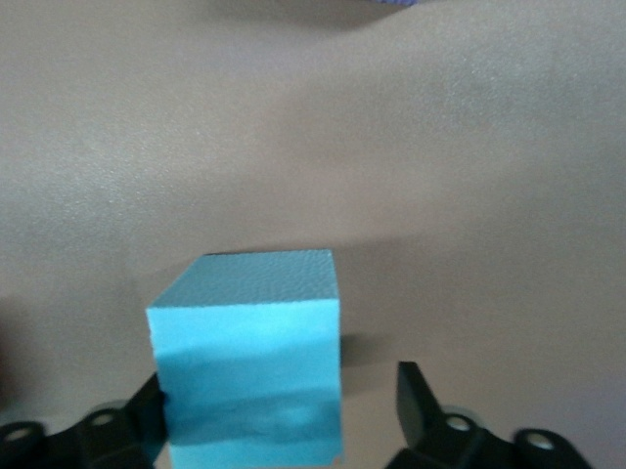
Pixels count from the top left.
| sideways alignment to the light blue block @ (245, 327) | Left: 0.4 inches. |
